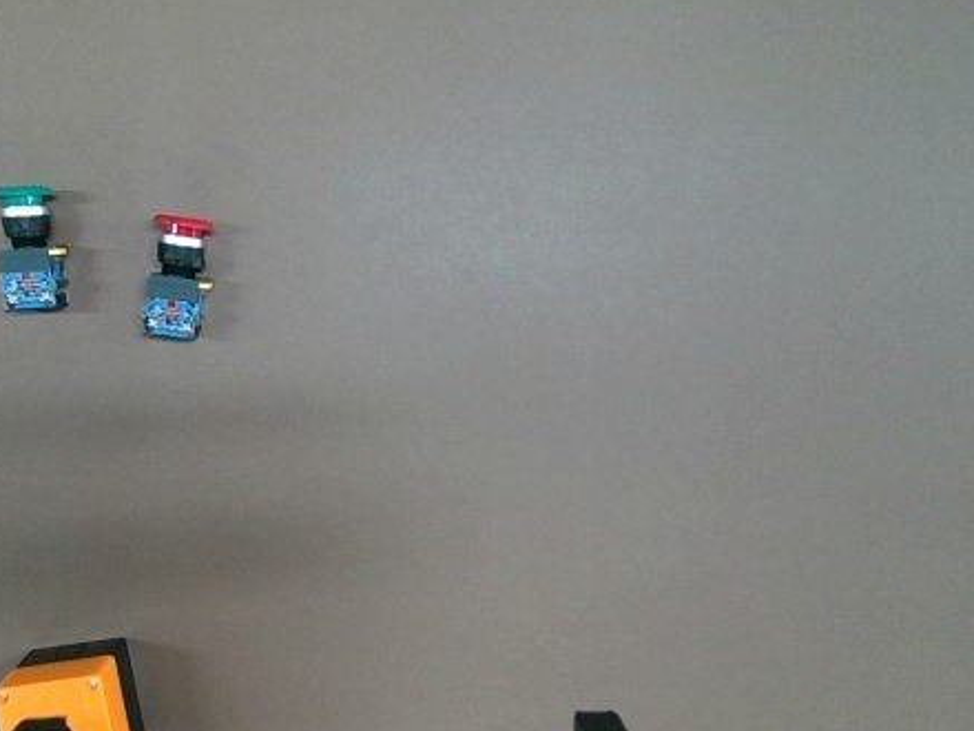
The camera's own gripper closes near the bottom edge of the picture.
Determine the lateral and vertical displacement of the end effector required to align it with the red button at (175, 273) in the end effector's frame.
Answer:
Left by 117 millimeters, up by 107 millimeters
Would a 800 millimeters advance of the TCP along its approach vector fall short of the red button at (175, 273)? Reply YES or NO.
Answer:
NO
